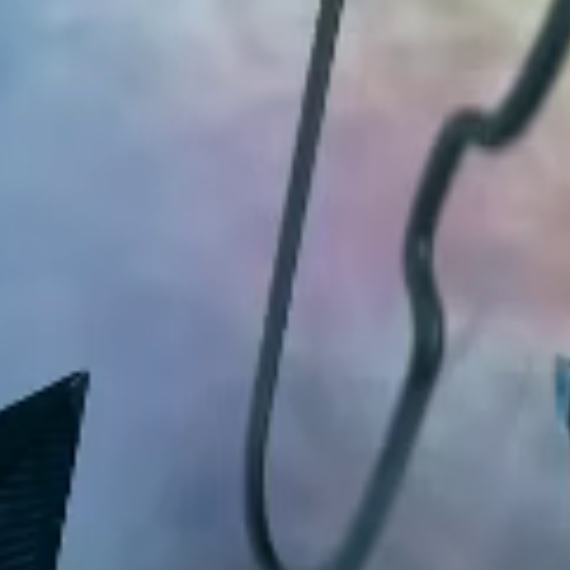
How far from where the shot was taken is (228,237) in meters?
0.247

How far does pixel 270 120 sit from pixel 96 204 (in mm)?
46

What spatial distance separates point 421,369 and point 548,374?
0.086 feet

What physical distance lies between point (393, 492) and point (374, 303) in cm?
4.1

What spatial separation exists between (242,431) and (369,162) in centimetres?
6.7

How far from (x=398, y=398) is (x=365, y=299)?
0.073 feet

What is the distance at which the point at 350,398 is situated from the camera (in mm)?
245

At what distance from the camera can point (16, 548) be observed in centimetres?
10.8

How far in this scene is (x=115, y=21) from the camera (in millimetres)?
246

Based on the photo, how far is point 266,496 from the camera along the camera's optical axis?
25.6 cm

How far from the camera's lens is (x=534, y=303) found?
22.8cm

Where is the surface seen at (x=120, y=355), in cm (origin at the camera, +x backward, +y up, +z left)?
(-26.1, -1.6, 3.8)

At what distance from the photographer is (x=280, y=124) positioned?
23.8 centimetres

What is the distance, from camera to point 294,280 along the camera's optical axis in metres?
0.244

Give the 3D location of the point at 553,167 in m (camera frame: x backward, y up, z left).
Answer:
(-0.222, 0.023, -0.053)

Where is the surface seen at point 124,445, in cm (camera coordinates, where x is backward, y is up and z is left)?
(-26.4, -3.7, 3.7)

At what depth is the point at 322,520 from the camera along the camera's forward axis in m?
0.252

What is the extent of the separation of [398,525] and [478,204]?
72 millimetres
